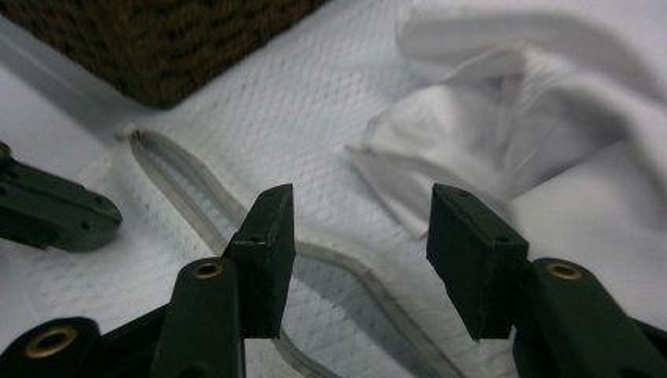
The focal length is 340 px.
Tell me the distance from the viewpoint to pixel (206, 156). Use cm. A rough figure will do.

17

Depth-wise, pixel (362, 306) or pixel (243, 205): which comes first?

pixel (362, 306)

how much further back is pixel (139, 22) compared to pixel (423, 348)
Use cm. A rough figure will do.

4

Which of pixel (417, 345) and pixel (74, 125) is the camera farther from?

pixel (74, 125)

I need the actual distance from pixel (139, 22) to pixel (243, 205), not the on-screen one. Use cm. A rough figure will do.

10

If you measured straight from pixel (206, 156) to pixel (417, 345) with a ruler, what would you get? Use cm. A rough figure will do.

13

